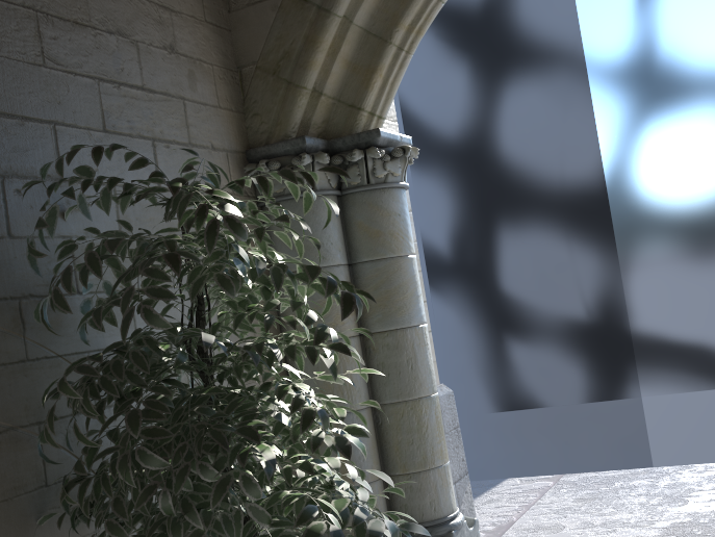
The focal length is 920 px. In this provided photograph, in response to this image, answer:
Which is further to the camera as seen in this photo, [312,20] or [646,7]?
[646,7]

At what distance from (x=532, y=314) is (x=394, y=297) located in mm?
1713

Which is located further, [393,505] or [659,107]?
[659,107]

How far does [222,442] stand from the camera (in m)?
1.58

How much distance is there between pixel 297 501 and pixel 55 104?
1114 mm

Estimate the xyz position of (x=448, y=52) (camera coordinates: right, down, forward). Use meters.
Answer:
(0.46, -1.09, 4.65)

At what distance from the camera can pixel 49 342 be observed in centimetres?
207

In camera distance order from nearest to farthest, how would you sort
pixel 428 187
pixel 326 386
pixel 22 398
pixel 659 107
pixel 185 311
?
pixel 22 398
pixel 185 311
pixel 326 386
pixel 659 107
pixel 428 187

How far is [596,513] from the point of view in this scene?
4.50 metres

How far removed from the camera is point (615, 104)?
4.30 meters

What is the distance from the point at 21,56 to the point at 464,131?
281 cm

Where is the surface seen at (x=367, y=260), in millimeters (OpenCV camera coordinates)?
(34, -25, 2961)

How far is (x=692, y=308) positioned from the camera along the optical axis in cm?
417

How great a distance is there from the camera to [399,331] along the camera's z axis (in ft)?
9.67

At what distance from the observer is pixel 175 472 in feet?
5.33

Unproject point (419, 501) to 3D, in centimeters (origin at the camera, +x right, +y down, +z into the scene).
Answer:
(20, 74, 292)

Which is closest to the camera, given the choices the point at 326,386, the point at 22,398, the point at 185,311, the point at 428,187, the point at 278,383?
the point at 278,383

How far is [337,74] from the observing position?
296 cm

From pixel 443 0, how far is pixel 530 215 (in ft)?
5.76

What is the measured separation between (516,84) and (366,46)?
1.72 metres

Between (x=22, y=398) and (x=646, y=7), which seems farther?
(x=646, y=7)

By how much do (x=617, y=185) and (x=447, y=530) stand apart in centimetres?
207

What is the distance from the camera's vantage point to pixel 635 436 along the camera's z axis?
8.42m
